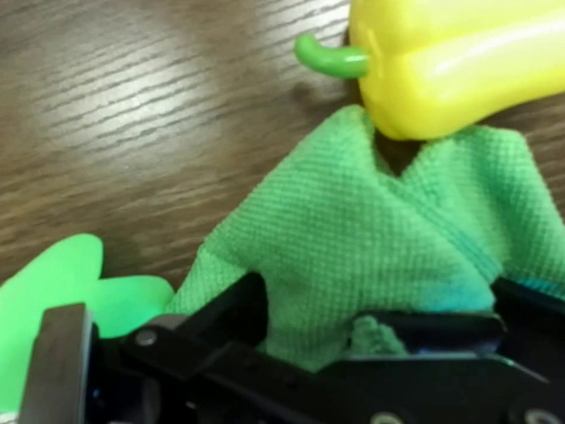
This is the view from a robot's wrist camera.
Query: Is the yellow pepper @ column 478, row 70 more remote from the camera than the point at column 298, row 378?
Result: Yes
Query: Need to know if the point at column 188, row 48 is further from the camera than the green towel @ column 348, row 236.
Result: Yes
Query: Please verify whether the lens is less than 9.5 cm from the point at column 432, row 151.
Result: No
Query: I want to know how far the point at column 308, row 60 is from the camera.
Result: 12.8 cm
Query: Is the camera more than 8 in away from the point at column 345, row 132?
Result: No
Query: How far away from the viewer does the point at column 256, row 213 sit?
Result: 13.0 cm
